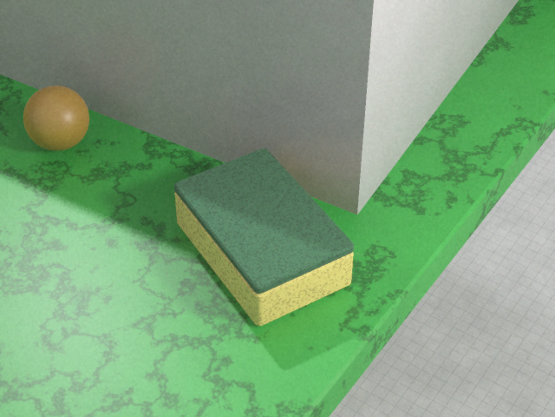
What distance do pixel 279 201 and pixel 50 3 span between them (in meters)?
0.209

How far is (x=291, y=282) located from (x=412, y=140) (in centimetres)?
17.6

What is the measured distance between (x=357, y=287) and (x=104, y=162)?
0.640 feet

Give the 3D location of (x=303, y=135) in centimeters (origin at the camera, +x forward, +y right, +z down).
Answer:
(67.7, 1.6, -4.4)

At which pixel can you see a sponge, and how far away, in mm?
(264, 235), 634 mm

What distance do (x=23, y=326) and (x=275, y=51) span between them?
0.214 meters

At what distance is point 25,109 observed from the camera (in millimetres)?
719

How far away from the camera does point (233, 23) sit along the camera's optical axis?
0.649 metres

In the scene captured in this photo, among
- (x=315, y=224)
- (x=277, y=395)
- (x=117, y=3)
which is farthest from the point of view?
(x=117, y=3)

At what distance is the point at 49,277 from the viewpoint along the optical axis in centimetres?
65.6

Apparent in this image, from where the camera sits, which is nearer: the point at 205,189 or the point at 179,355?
the point at 179,355

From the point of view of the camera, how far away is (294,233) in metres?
0.636

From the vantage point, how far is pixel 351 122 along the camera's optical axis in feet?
2.129

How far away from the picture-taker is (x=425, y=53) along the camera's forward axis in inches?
27.63

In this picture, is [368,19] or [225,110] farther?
[225,110]

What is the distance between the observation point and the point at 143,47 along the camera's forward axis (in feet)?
2.304

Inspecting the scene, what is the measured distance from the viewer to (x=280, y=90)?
2.176 ft

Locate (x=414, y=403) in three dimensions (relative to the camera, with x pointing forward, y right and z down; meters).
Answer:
(1.495, 0.185, 0.263)
